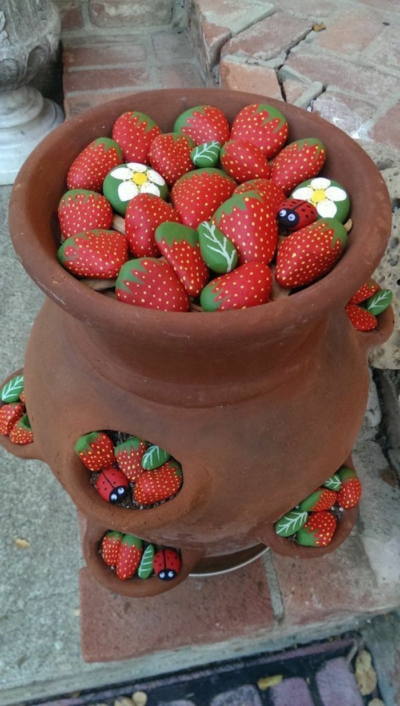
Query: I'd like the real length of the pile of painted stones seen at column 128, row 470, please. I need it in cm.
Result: 9.1cm
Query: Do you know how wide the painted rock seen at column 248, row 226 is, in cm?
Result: 3.9cm
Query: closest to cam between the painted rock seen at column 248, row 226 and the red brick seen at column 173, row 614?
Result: The painted rock
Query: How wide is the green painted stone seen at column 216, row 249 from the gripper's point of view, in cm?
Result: 2.4cm
